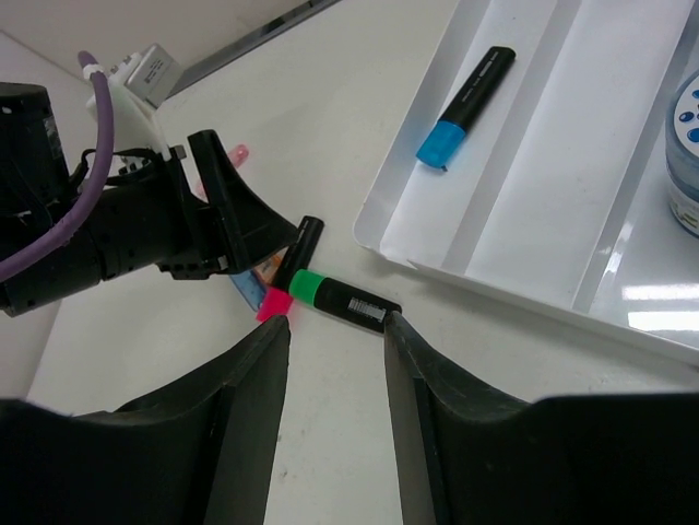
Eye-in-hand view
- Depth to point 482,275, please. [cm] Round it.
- 29 cm
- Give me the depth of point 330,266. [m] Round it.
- 0.37 m
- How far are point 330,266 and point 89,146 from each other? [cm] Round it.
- 62 cm
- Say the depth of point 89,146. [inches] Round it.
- 30 in
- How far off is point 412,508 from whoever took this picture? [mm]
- 82 mm
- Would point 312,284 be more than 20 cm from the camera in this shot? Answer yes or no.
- Yes
